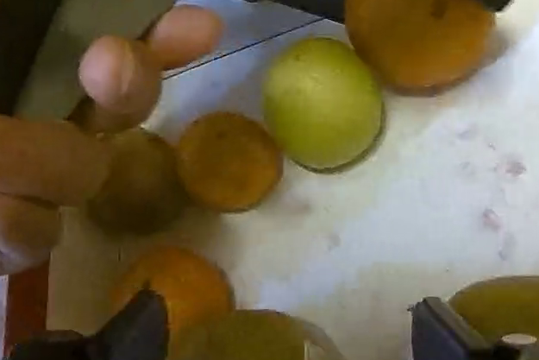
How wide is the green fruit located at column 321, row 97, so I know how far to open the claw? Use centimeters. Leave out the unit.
4.3
